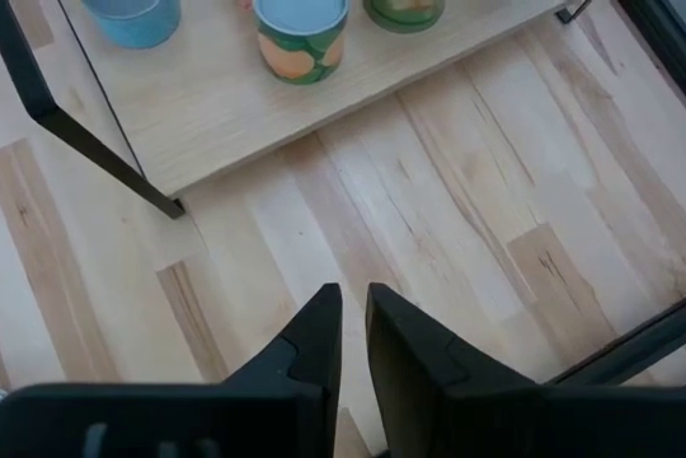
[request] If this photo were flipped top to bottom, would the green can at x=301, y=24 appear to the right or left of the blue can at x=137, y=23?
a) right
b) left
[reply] a) right
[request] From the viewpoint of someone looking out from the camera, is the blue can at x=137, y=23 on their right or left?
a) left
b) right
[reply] a) left
